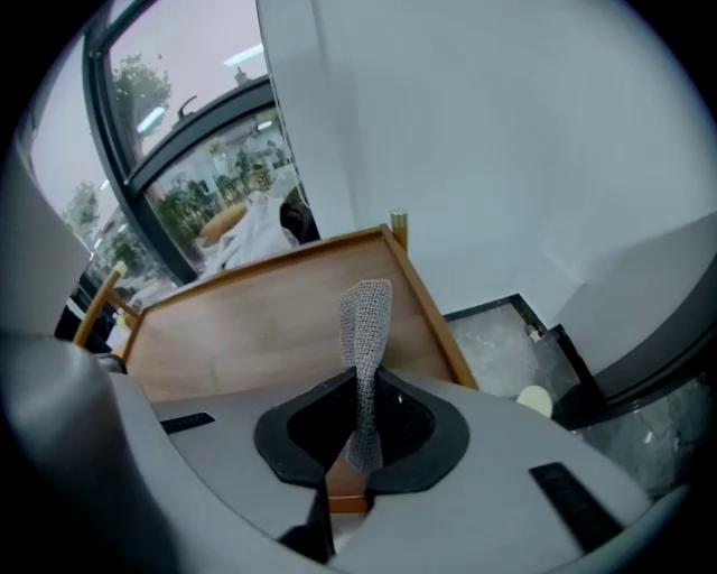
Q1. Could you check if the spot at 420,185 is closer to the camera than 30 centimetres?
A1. no

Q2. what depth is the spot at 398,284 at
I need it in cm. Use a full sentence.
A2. The spot at 398,284 sits 18.6 centimetres from the camera.

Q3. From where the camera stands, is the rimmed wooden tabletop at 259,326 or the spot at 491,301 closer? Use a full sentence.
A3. In the depth comparison of the rimmed wooden tabletop at 259,326 and the spot at 491,301, the closer one is the rimmed wooden tabletop at 259,326.

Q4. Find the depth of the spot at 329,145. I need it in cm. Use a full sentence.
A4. Relative to the camera, the spot at 329,145 sits at a depth of 27.3 centimetres.

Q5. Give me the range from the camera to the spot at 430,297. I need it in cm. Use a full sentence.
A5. The z-distance from the camera to the spot at 430,297 is 14.9 centimetres.

